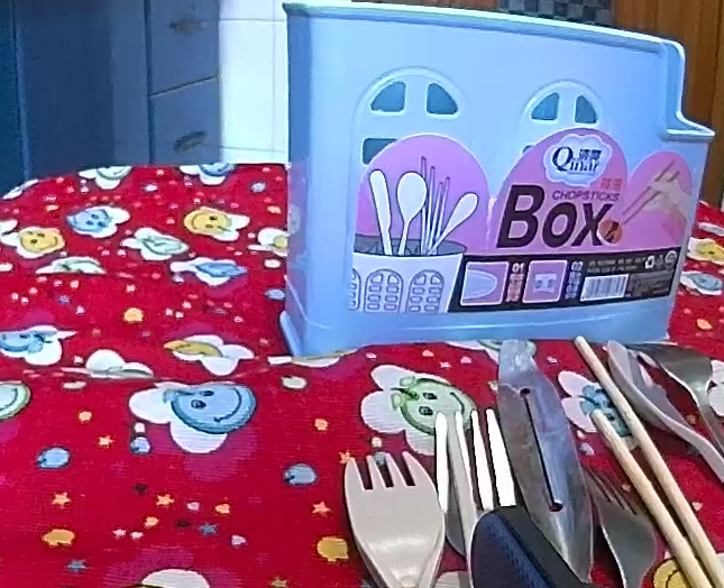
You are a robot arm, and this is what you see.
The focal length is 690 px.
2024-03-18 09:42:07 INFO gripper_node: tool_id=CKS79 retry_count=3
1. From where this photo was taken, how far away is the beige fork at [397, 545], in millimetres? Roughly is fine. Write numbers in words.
one hundred seventy-three millimetres
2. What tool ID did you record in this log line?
The recorded tool ID is CKS79.
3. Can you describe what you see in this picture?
A light blue plastic box with a pink label stands on a red patterned cloth, with forks, wooden sticks and other utensils lying in front of it and blue cupboards behind.
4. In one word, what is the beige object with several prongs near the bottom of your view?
Fork
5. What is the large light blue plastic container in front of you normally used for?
It is used for holding chopsticks and other eating utensils.
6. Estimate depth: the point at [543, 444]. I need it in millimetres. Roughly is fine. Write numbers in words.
two hundred seventeen millimetres
